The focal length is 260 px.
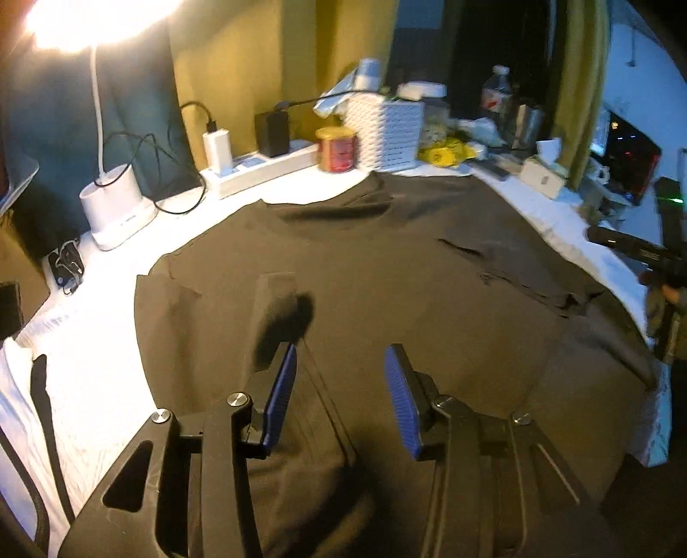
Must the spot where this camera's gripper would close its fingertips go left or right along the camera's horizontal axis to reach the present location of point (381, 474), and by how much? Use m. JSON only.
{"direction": "right", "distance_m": 0.023}

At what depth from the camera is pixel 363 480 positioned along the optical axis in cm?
12.2

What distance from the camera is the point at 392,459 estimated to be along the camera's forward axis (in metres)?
0.130

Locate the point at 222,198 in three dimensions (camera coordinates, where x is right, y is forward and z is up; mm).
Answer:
(-160, 315, 115)

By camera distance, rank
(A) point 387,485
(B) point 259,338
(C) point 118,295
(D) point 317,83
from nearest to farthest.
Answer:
(A) point 387,485 < (B) point 259,338 < (C) point 118,295 < (D) point 317,83

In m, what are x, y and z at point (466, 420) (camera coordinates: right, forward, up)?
(0.037, 0.064, -0.040)

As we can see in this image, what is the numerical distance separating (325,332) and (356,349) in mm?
26

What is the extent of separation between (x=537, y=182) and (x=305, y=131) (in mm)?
451

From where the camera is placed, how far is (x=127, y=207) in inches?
10.54

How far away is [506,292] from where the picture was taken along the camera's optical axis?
8.77 inches

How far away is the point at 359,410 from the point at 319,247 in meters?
0.152

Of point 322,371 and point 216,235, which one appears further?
point 216,235

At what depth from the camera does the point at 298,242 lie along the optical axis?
252mm

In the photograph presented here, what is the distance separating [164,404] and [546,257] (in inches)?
15.95

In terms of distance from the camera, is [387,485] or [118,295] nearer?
[387,485]

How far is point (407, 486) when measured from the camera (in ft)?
0.386

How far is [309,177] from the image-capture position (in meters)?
0.361

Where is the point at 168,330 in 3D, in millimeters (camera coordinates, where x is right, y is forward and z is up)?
(-130, 164, -35)

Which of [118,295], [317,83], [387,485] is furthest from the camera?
[317,83]

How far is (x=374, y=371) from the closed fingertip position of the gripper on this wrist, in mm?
52

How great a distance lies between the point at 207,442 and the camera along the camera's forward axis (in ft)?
0.180

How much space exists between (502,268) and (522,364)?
4.38 inches

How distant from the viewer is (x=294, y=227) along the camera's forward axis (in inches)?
10.39

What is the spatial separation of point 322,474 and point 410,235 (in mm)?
233

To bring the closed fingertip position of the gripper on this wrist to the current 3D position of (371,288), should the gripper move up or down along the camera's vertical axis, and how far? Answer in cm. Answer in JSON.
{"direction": "up", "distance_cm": 3.2}

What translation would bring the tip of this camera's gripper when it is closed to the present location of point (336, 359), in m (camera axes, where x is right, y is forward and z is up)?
(-0.003, 0.045, -0.017)
